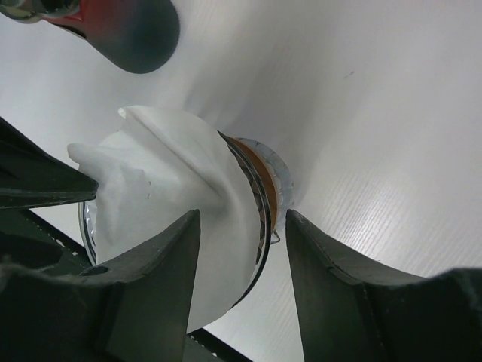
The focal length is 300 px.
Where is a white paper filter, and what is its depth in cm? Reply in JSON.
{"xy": [168, 165], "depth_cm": 15.8}
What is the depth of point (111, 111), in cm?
33.9
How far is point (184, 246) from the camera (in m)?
0.111
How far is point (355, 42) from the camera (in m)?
0.271
